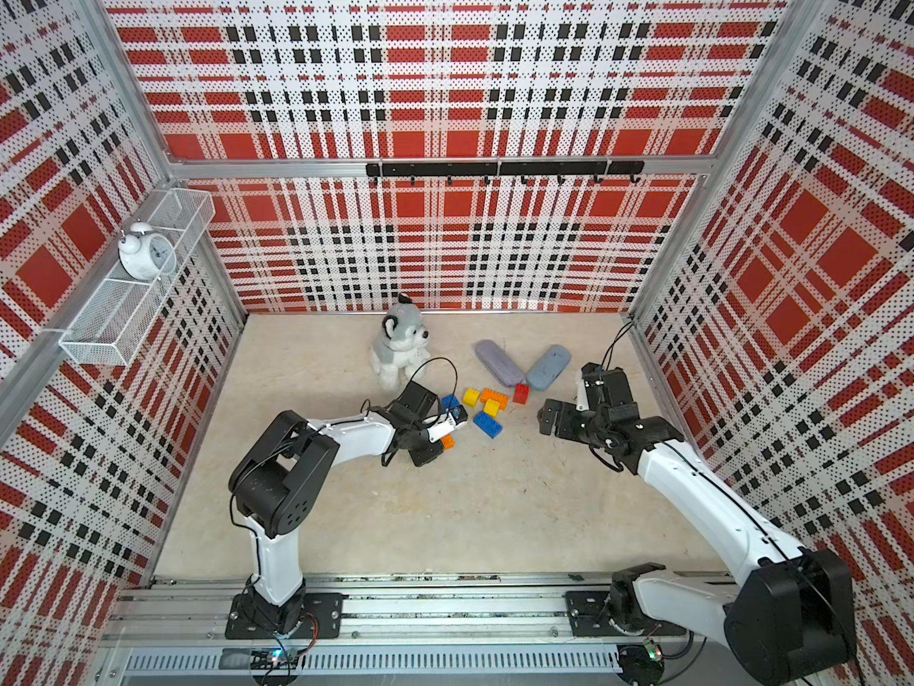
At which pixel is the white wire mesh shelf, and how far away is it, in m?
(111, 328), 0.695 m
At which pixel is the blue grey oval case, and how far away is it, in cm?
(555, 358), 109.0 cm
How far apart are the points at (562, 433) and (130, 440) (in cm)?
82.0
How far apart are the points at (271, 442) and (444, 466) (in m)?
0.498
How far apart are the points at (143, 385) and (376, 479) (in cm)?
51.6
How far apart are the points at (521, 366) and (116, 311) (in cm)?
88.7
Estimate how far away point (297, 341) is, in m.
1.186
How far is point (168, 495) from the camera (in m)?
0.928
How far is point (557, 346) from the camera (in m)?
1.145
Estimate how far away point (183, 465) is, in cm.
98.5
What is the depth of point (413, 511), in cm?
87.1
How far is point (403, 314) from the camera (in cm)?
94.7
